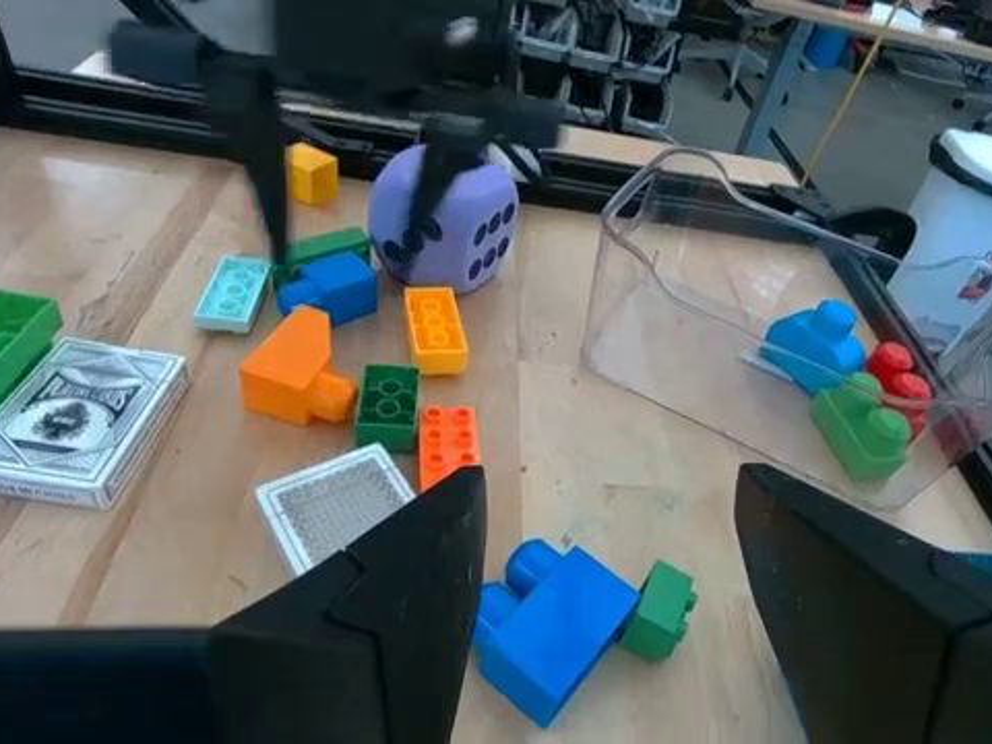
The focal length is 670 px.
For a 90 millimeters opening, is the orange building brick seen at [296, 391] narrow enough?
yep

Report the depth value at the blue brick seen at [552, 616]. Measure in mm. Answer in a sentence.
The image puts the blue brick seen at [552, 616] at a depth of 282 millimeters.

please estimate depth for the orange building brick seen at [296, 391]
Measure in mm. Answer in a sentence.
The range from the camera to the orange building brick seen at [296, 391] is 352 millimeters.

